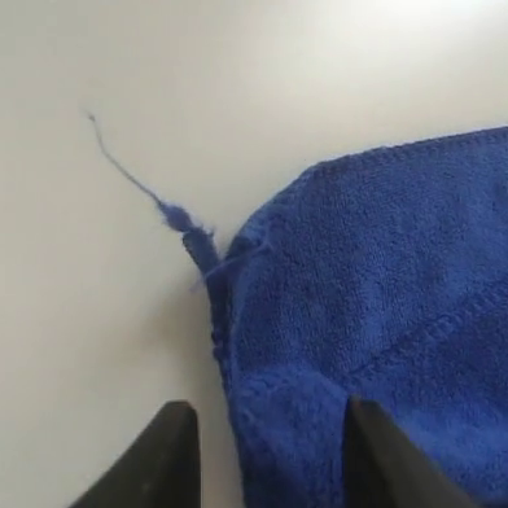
Question: How far away along the pointing direction is the blue towel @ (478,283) from the gripper fingertips?
Answer: ~4.3 inches

Question: How much lateral travel brings the tool tip in line with the blue towel?
Answer: 2.9 inches right

